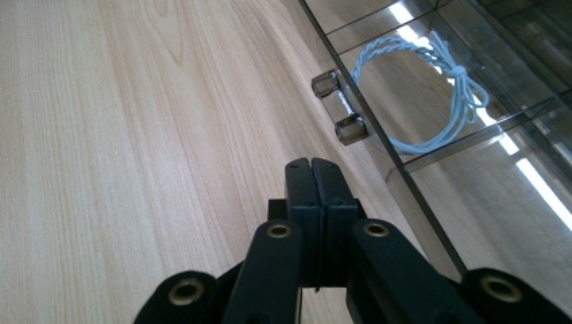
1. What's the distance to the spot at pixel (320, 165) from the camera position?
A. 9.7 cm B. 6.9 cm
A.
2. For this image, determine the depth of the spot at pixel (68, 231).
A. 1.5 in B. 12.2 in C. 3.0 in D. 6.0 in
D.
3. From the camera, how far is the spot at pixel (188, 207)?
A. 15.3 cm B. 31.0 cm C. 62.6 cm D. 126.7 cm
A.
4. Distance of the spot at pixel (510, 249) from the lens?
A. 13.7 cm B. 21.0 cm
A.
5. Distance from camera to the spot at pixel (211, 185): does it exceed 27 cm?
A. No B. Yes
A.
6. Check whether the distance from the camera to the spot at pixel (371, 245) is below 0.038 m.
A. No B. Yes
A.
